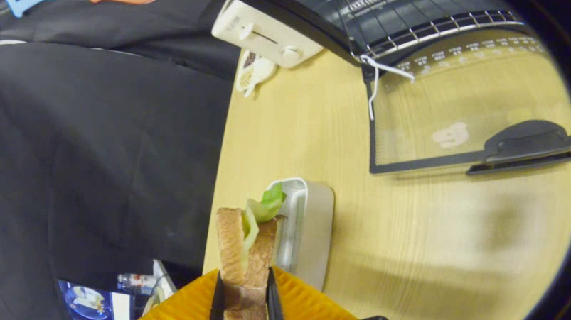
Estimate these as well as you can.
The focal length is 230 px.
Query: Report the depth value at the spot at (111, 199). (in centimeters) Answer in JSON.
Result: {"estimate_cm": 65.1}
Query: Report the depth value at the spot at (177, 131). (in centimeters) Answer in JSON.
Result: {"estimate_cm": 79.4}
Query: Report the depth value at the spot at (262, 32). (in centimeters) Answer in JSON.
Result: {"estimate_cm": 28.0}
